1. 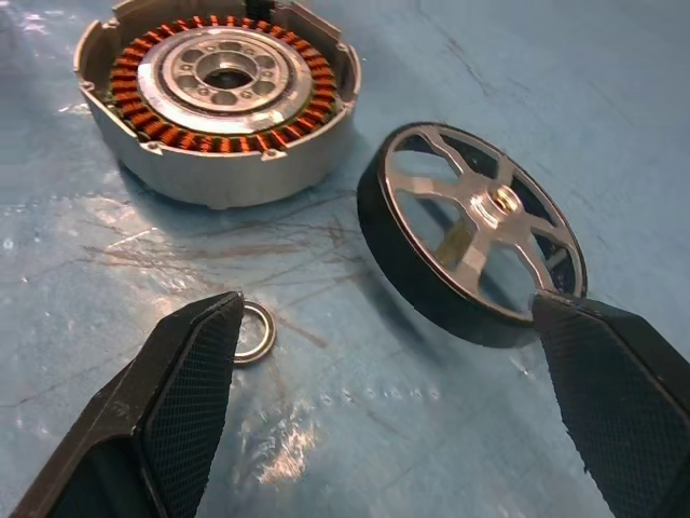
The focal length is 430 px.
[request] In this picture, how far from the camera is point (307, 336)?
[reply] 0.142 m.
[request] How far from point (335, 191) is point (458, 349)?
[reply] 0.077 m.
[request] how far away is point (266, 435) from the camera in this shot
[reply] 0.128 m.
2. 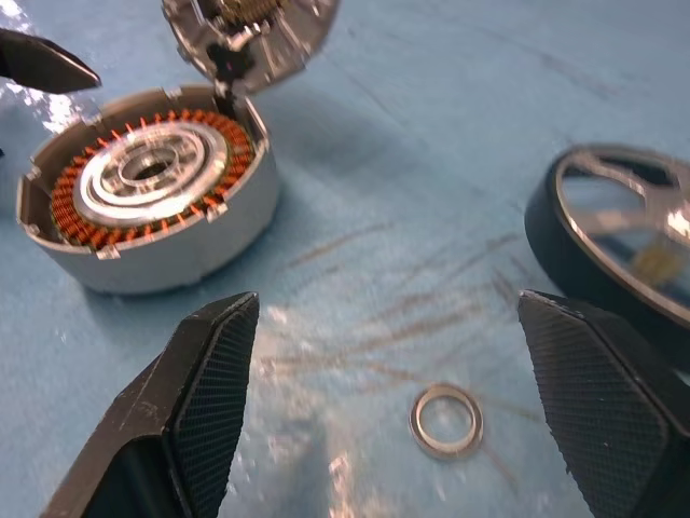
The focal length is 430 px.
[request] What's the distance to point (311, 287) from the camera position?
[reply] 0.158 m.
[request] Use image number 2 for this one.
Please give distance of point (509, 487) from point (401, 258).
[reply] 0.081 m.
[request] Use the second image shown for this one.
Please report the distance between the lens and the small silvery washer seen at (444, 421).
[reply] 0.128 m.
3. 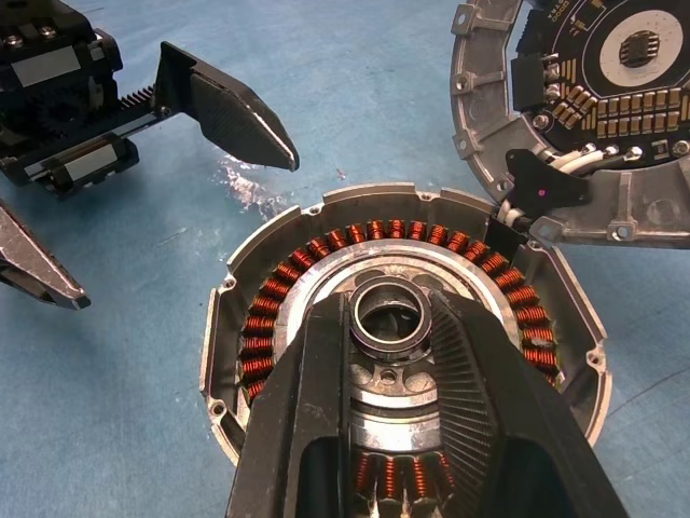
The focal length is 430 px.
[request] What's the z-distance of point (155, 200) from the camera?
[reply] 0.192 m.
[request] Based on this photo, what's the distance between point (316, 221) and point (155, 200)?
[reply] 0.097 m.
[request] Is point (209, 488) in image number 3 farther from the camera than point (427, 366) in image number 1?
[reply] No.
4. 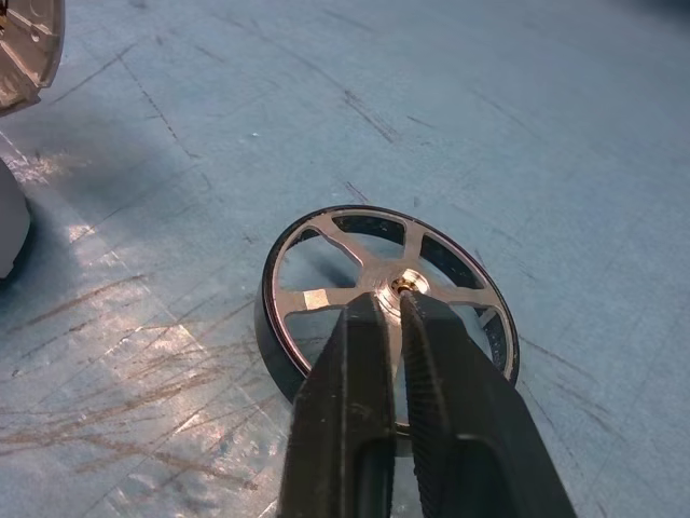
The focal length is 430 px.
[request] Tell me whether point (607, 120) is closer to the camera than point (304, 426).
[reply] No.
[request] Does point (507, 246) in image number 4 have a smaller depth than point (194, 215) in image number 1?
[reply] No.
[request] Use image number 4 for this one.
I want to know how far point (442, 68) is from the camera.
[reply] 0.264 m.
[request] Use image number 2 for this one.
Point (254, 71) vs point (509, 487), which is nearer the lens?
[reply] Point (509, 487).
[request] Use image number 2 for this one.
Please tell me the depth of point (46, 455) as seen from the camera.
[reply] 0.138 m.
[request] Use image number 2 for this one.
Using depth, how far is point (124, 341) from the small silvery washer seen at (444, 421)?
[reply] 0.117 m.
